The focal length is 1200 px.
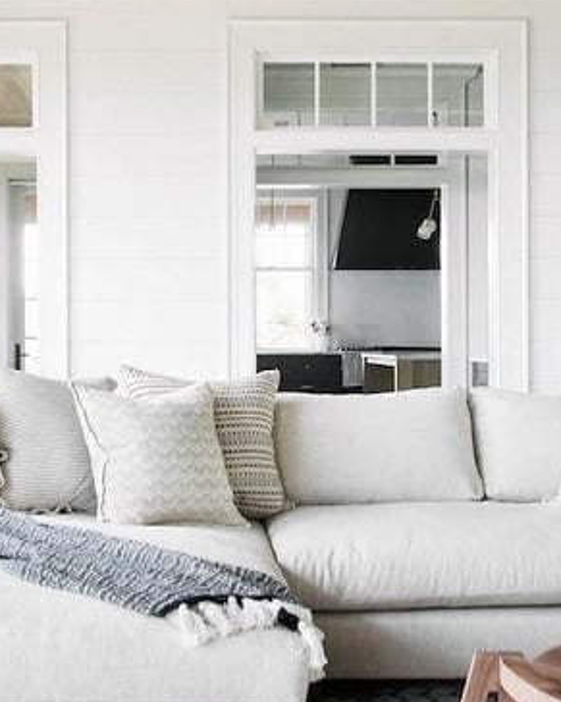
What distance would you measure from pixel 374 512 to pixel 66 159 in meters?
3.25

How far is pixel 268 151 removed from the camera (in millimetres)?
6170

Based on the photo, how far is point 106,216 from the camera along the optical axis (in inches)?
241

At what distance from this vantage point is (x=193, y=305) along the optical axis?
6.16m

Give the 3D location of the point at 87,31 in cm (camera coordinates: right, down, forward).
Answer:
(-99, -164, 609)

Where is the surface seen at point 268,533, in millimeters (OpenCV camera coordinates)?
(-35, 524, 3470)

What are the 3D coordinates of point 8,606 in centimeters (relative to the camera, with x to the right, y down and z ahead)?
(-55, 51, 240)

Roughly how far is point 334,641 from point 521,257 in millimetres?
3467

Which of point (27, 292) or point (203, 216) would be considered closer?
point (203, 216)

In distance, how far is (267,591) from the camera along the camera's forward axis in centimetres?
255

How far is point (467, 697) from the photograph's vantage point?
6.84ft

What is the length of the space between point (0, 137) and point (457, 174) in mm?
3269

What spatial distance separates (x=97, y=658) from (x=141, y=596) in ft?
0.54

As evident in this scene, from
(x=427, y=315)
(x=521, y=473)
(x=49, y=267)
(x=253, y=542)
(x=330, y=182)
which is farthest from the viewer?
(x=427, y=315)

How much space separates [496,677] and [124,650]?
0.73 meters

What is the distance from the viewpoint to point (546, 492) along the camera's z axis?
3.89 meters

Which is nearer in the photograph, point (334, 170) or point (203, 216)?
point (203, 216)

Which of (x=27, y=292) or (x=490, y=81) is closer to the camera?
(x=490, y=81)

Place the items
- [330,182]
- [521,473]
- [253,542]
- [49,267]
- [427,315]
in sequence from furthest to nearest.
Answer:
[427,315], [330,182], [49,267], [521,473], [253,542]

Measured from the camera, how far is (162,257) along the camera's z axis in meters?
6.15

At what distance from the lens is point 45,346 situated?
19.9ft

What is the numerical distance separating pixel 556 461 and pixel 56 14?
11.9 feet

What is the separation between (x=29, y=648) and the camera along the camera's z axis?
2.34 meters
